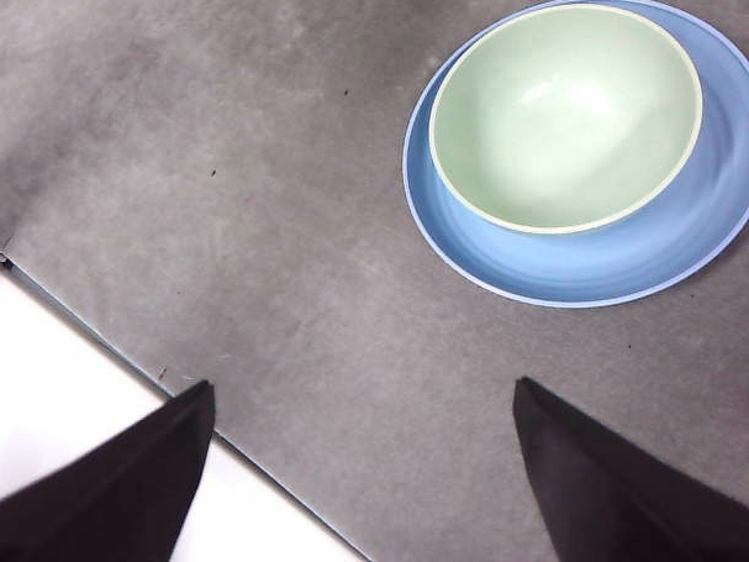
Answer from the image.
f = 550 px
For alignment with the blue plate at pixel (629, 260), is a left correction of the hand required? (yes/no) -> No.
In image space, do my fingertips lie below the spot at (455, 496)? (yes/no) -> No.
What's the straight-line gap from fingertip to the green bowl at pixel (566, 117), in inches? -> 11.5 inches.
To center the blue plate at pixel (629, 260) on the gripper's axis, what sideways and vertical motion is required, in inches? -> 5.9 inches to the right and 1.6 inches down.
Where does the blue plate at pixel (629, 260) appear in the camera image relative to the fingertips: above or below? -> Above.
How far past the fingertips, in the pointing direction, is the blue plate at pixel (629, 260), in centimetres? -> 19.2 centimetres.
